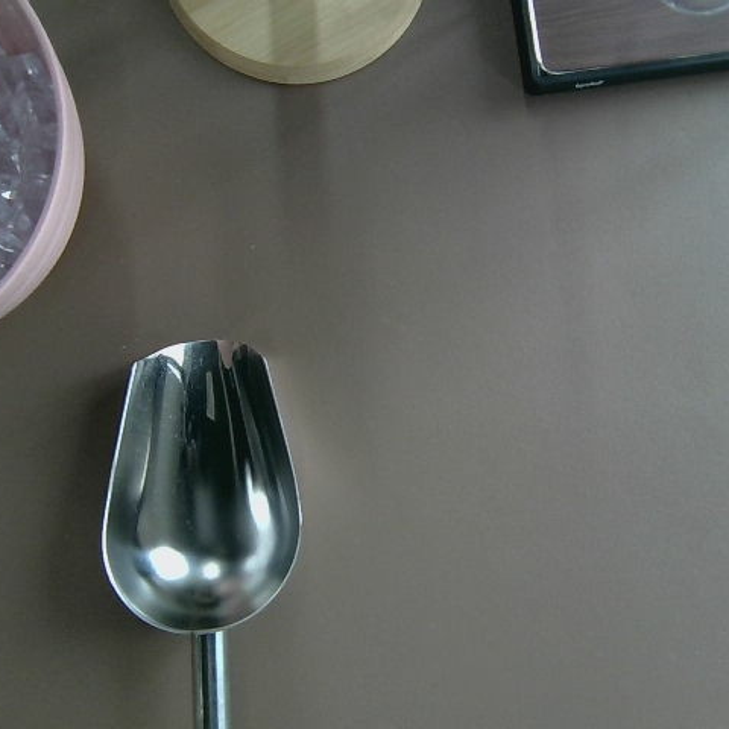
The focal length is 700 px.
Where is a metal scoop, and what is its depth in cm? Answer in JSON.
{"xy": [201, 488], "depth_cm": 36.1}
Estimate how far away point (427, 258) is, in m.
0.395
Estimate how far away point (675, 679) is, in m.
0.392
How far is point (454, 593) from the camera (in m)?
0.390
